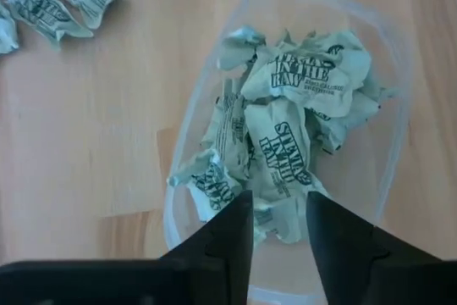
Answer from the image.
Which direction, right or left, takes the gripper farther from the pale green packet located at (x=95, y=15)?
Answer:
right
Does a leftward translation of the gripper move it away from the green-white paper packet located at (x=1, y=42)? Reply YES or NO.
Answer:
NO
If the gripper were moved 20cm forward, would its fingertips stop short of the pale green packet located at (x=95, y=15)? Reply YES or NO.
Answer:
NO
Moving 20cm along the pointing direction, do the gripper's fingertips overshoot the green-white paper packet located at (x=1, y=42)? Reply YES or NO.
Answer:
YES
